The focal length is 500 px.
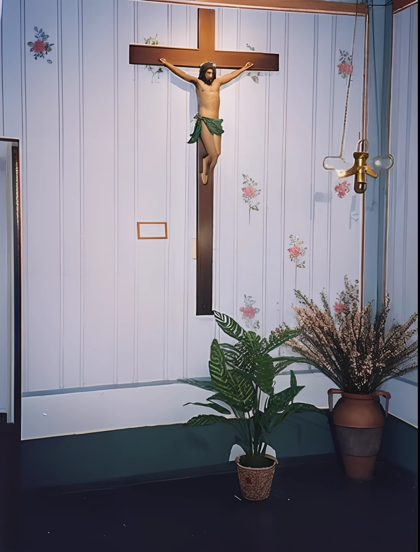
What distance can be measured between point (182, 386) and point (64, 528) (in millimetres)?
822

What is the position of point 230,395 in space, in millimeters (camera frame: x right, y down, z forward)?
(92, 539, 2266)

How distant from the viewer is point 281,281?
2.65m

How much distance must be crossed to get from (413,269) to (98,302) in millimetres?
1554

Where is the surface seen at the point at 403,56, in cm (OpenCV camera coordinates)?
(99, -112, 255)

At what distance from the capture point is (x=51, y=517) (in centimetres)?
215

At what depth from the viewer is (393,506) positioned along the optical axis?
225 centimetres

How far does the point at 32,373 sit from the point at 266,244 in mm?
1325

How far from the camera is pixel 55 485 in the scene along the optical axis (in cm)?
239

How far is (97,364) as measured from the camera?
2.45 m

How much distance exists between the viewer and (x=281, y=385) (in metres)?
2.67

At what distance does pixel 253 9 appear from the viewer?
8.32 ft

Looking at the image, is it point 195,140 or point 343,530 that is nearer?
point 343,530

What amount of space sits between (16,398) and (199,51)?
1.89 meters

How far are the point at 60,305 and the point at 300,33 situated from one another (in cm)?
185

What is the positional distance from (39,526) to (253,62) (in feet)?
7.68

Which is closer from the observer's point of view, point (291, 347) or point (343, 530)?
point (343, 530)

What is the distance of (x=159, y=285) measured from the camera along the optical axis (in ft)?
8.24

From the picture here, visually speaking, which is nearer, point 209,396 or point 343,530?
point 343,530

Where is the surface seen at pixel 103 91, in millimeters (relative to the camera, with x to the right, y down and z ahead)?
(-511, -887, 2400)

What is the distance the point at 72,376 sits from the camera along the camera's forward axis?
2424 millimetres
